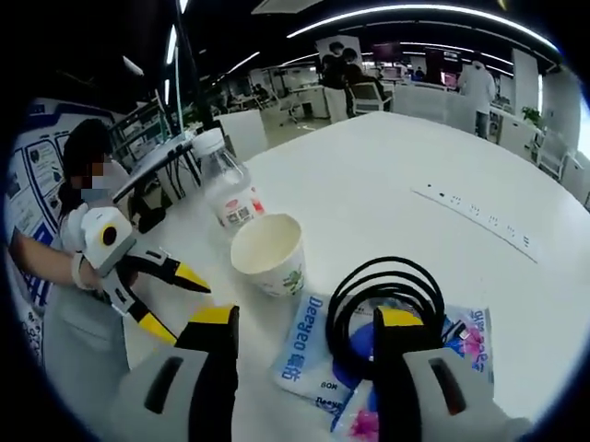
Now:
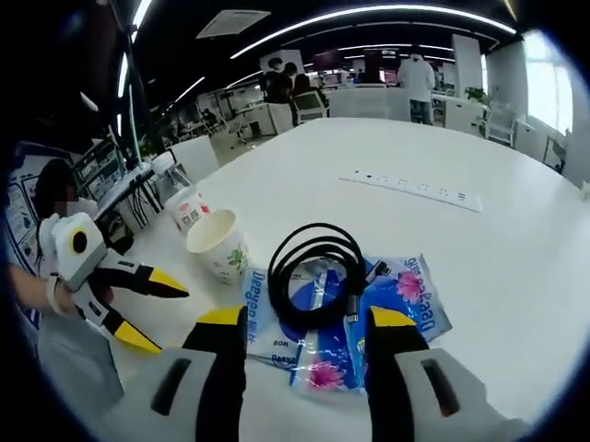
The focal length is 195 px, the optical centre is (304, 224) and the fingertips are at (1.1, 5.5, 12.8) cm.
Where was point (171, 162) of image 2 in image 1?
[219, 143]
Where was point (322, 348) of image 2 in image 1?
[373, 399]
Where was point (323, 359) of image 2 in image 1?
[371, 410]
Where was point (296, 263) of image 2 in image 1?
[363, 298]
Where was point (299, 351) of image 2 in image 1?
[348, 398]
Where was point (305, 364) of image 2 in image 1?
[352, 412]
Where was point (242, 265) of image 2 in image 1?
[298, 286]
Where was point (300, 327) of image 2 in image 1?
[355, 373]
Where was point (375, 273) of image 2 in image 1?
[454, 334]
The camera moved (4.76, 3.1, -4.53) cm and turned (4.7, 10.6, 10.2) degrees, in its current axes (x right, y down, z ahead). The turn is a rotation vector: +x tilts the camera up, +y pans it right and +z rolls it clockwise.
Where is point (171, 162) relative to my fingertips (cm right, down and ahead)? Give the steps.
Same point in image 1: (219, 143)
Lens distortion: too large to triangulate
Depth by eye ≈ 19.7 cm
Right of the camera ≈ -16.9 cm
Down from the camera ≈ -7.9 cm
Offset = (right, down, depth) - fingertips = (-16.9, -7.9, 19.7) - (1.1, 5.5, 12.8) = (-18.0, -13.4, 6.9) cm
Between the fingers? no
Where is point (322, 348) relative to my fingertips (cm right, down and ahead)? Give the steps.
Same point in image 1: (373, 399)
Lens distortion: too large to triangulate
Depth by eye ≈ 14.8 cm
Right of the camera ≈ 1.6 cm
Down from the camera ≈ 11.1 cm
Offset = (right, down, depth) - fingertips = (1.6, 11.1, 14.8) - (1.1, 5.5, 12.8) = (0.5, 5.6, 2.0) cm
Between the fingers? no
